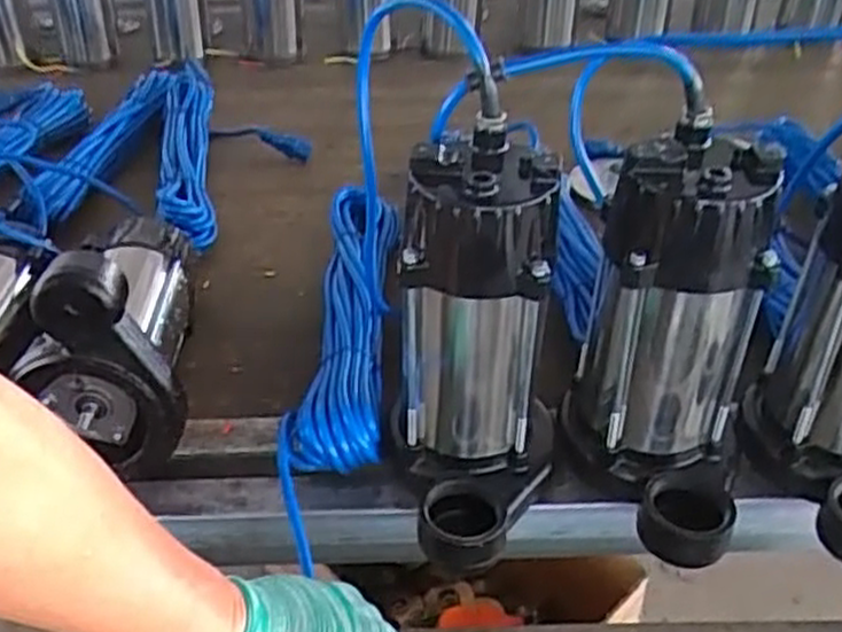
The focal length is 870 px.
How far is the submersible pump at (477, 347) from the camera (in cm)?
54.3
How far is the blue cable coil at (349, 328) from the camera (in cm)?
72.9
